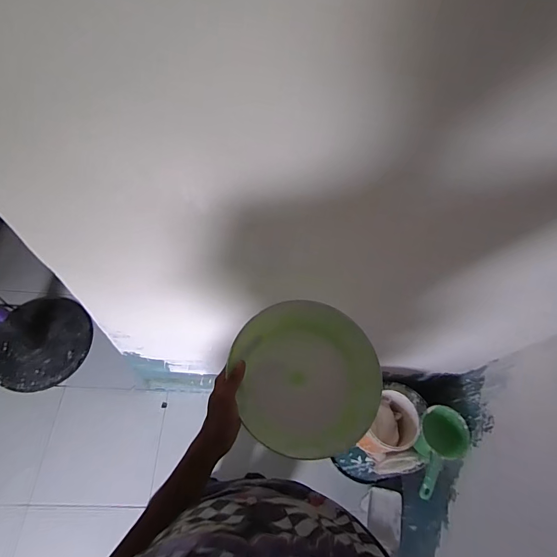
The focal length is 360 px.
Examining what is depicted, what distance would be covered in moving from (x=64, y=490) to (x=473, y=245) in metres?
1.630

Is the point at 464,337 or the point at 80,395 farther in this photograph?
the point at 80,395

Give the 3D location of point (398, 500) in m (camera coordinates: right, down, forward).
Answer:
(0.452, 0.837, 1.372)

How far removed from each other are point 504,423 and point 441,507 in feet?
1.209

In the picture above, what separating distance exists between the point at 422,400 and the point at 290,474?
587mm

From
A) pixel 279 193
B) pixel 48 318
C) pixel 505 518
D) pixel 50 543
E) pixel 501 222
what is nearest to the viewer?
pixel 501 222

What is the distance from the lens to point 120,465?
56.16 inches

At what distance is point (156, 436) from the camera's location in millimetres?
1469

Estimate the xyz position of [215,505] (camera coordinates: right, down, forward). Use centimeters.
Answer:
(-6.4, 23.3, 37.4)

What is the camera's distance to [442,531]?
43.15 inches

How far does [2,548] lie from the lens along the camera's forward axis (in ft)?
4.298

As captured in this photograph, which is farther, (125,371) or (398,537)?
(125,371)

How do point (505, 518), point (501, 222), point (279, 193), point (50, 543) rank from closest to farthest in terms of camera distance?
point (501, 222) < point (279, 193) < point (505, 518) < point (50, 543)

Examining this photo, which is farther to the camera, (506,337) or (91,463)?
(91,463)

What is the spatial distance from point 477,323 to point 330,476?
0.854 metres

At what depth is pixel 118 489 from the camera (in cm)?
139.6

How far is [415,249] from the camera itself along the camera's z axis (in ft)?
2.371

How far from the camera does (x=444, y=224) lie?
2.144ft

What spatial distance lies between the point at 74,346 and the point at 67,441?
1.237ft

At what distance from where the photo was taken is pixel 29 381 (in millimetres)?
1496

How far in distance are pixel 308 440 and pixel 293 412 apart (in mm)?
42

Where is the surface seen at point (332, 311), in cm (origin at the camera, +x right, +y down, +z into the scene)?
(8.3, 5.1, 55.8)

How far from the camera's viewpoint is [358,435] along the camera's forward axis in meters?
0.498
